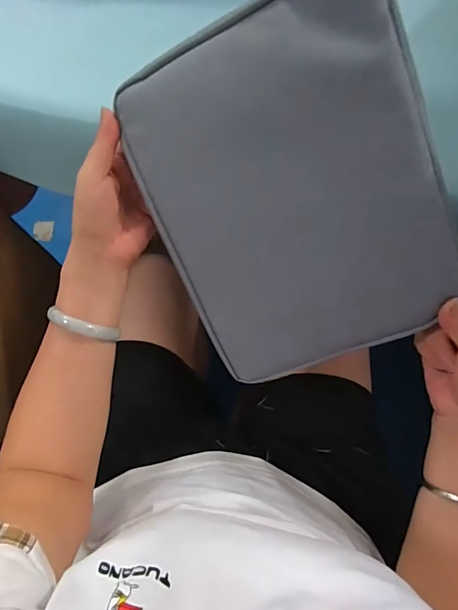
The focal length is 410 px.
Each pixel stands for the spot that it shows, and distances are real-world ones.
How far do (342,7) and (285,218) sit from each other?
0.144 m

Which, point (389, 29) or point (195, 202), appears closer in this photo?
point (389, 29)

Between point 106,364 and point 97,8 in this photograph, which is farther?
point 97,8

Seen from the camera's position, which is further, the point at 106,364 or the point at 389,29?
the point at 106,364

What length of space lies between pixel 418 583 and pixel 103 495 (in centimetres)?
30.4

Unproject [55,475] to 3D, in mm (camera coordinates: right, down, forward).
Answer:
(-141, 138, 320)

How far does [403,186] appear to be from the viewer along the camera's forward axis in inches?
12.36

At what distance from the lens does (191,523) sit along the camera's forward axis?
25.9 centimetres

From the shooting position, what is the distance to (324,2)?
28.5 cm

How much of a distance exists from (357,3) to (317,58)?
0.038 m

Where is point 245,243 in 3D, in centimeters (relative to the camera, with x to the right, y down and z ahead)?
(1.3, -5.3, 35.7)

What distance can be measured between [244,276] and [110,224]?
4.87 inches

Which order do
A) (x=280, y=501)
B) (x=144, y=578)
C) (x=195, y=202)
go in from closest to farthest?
(x=144, y=578)
(x=195, y=202)
(x=280, y=501)

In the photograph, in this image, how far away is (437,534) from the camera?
1.197ft

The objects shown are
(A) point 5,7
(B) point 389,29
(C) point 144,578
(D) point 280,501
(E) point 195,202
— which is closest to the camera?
(C) point 144,578

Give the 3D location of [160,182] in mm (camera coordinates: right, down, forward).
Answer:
(-57, -100, 336)

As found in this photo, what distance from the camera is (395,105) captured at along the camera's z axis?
29.8 cm

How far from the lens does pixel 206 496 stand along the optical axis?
370 millimetres

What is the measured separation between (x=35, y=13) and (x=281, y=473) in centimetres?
59.4

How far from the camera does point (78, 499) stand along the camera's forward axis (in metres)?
0.327

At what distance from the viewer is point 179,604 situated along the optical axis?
0.202 m

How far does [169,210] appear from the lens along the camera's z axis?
0.344 metres
